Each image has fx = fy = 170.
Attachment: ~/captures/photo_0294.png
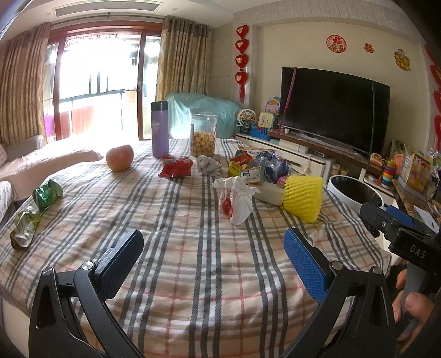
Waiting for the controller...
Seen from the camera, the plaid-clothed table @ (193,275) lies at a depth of 0.2 m.
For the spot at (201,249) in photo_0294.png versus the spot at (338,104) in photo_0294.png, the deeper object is the spot at (338,104) in photo_0294.png.
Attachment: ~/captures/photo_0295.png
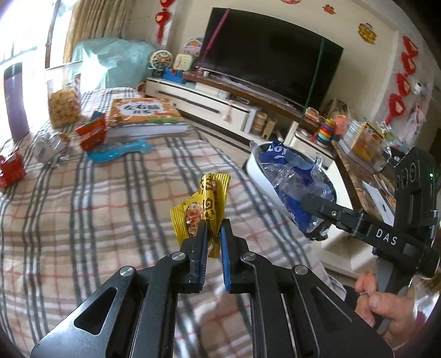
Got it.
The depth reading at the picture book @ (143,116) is 0.3 m.
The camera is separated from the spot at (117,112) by 0.3 m.
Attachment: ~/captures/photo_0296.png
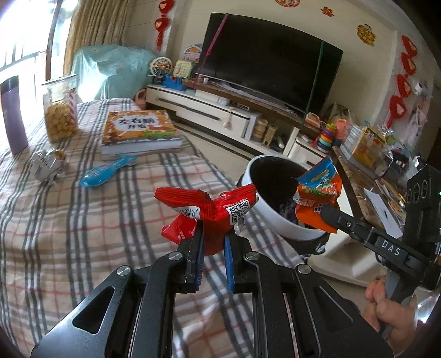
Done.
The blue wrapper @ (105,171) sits 0.2 m from the camera.
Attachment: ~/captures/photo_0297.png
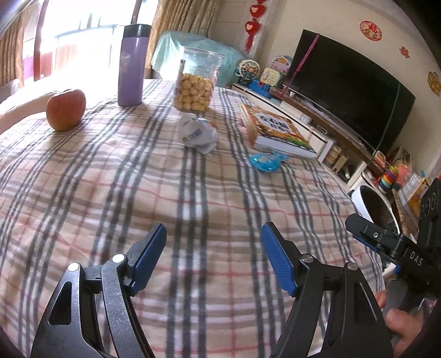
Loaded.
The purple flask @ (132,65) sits 0.3 m from the camera.
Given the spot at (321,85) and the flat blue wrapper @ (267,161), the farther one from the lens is the spot at (321,85).
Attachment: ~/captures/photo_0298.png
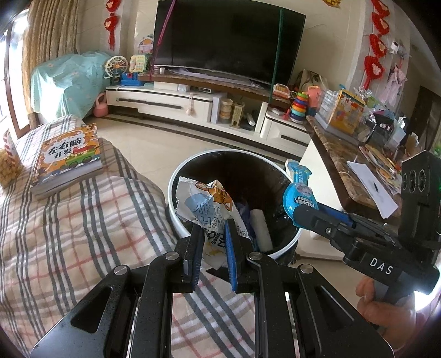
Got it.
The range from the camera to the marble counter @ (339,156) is 0.5 m.
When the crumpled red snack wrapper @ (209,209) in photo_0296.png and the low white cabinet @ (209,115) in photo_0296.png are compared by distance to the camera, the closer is the crumpled red snack wrapper.
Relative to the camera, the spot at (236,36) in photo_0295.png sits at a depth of 1.1 m.
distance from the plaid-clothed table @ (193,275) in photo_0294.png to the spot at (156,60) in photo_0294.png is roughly 3.1 m
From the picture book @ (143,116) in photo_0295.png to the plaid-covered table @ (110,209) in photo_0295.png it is 0.2 m.
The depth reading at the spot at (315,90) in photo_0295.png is 1.0 m.
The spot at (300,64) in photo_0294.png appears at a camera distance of 1.5 m.
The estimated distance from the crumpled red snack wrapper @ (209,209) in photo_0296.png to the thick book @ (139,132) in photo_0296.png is 0.3 m.
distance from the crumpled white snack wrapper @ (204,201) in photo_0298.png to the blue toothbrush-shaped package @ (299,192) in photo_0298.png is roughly 0.1 m
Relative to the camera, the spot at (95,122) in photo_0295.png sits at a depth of 0.2 m.
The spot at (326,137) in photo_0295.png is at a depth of 1.1 m.
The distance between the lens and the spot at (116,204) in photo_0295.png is 0.2 m.
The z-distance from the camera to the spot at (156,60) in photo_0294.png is 2.2 m.
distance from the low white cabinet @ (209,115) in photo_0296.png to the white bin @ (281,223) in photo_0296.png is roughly 1.4 m
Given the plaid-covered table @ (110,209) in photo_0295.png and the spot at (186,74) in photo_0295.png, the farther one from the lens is the spot at (186,74) in photo_0295.png.
